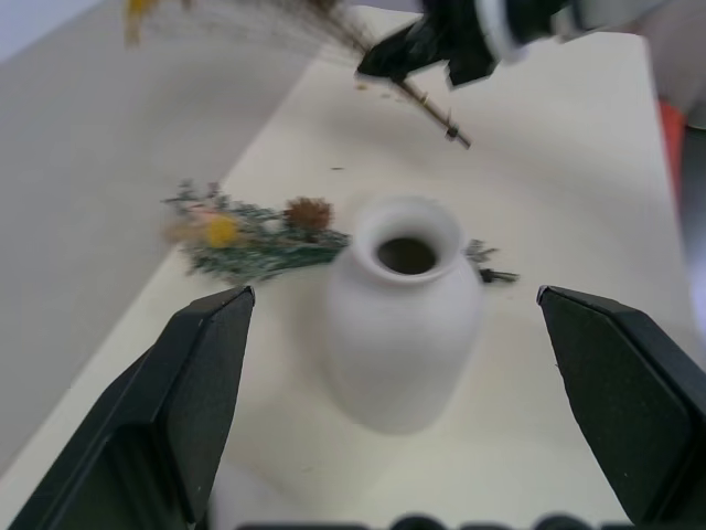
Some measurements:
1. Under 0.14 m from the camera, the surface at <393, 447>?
no
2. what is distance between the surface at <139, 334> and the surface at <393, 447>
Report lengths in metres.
0.200 m
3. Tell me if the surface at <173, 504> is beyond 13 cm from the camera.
no
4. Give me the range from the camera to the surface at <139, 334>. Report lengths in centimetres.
32.0 cm
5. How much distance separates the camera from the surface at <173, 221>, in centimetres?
38.3 cm
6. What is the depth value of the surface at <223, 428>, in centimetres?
8.1 cm
